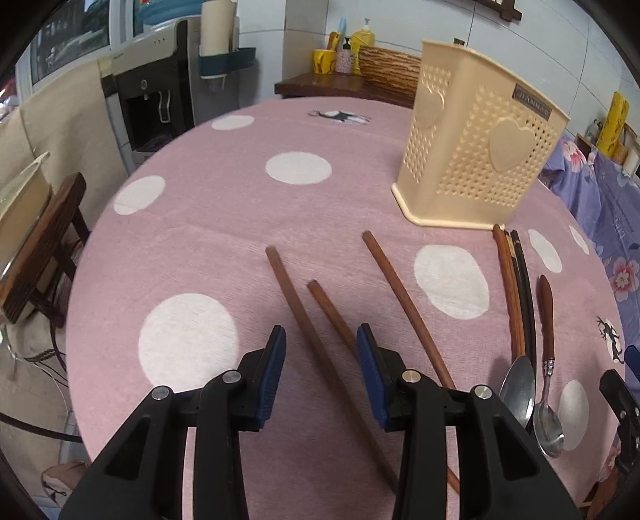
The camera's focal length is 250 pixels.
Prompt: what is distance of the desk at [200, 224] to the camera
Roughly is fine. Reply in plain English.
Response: 0.18 metres from the camera.

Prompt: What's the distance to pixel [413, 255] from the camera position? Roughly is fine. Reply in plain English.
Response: Somewhere near 0.18 metres.

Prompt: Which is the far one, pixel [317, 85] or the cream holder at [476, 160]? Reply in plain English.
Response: Pixel [317, 85], I'd say.

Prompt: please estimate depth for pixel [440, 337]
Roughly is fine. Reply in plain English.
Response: Somewhere near 0.14 metres.

